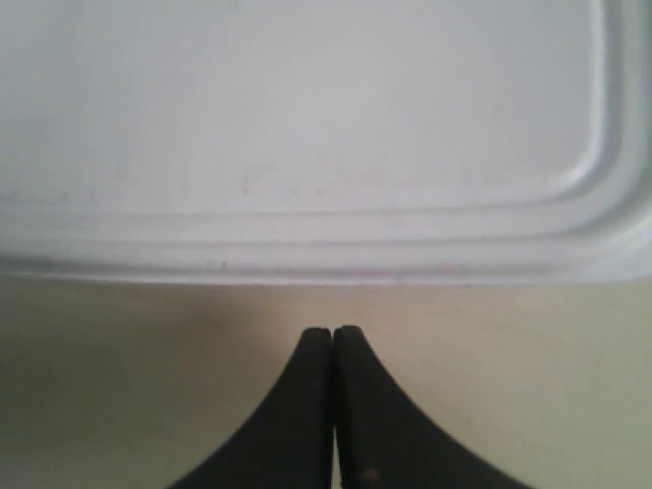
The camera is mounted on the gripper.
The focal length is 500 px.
Prompt: What's the distance from my viewpoint to the white container @ (307,133)?
Response: about 7.0 inches

Prompt: The point at (418,210) from the white container @ (307,133), distance?
Response: about 2.0 inches

Prompt: Is the camera closer to the point at (124,83) than to the point at (418,210)?
Response: no

Prompt: Quick one: the point at (349,28) nearer the lens than the point at (430,188)?
Response: no

Prompt: I need to know which of the point at (124,130) and the point at (304,163) is farther from the camera.
Response: the point at (124,130)

